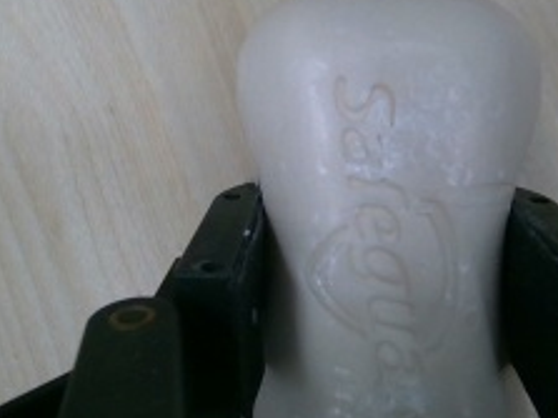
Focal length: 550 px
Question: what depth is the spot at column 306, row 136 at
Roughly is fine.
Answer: About 0.07 metres

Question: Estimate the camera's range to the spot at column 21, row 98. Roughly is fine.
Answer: About 0.15 metres

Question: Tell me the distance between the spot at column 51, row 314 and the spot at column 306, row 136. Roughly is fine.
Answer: About 0.11 metres

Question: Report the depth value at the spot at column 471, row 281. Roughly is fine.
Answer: About 0.07 metres

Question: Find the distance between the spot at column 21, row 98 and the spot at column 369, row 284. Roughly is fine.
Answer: About 0.12 metres

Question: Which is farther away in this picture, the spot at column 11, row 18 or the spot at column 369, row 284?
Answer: The spot at column 11, row 18

